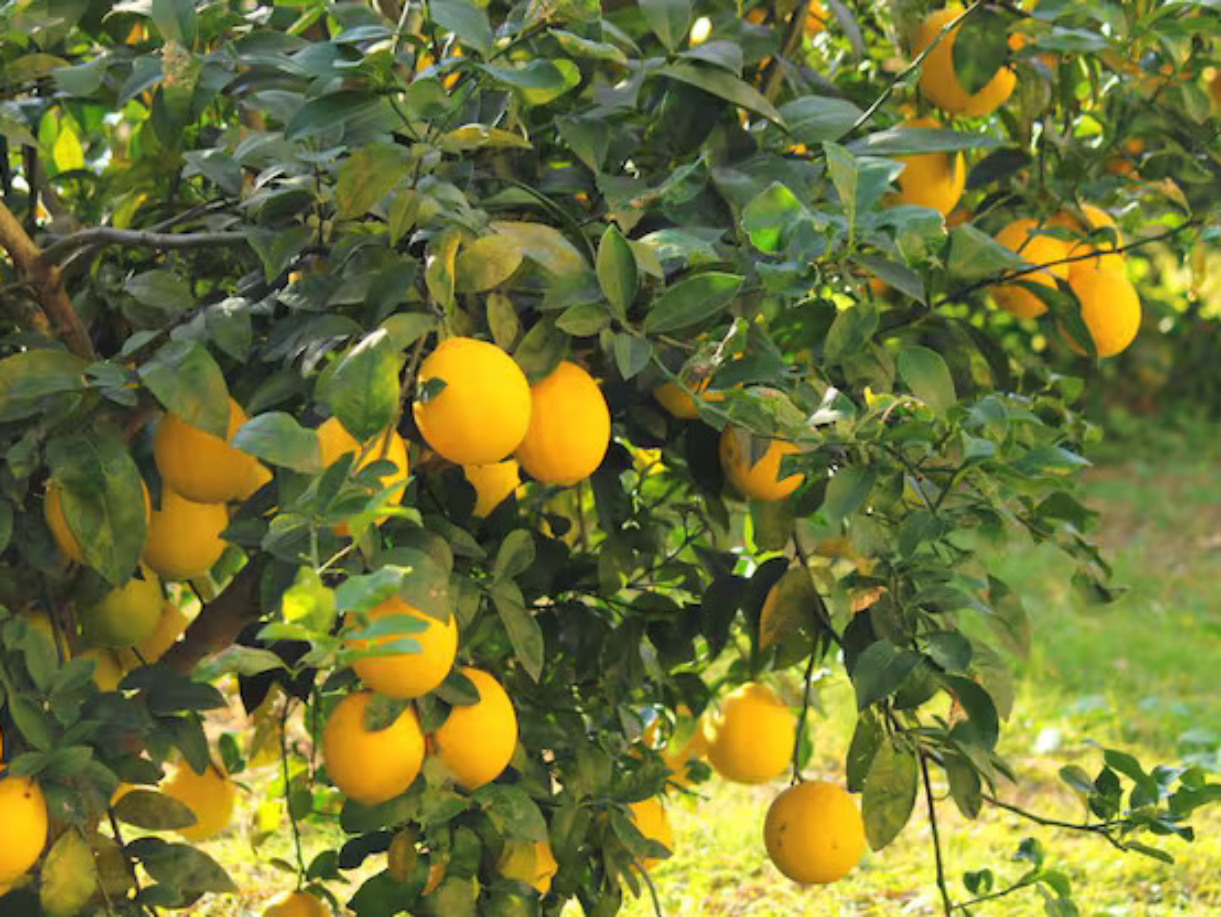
(1) Determine whether the green leaf at 102,499 is located at a distance greater than 1 meter from the camera. Return a boolean.
Solution: True
(2) How far does the camera sit from the point at 120,488?
Solution: Approximately 1.71 meters.
(3) 3 meters: is the point at 371,375 farther than that from the camera? Return a boolean.
Solution: False
(4) Could you estimate how far the point at 190,73 is from the camera?
Solution: Approximately 1.69 meters.
(5) Estimate the distance from the camera to the point at 845,472.
Solution: Approximately 1.71 meters.
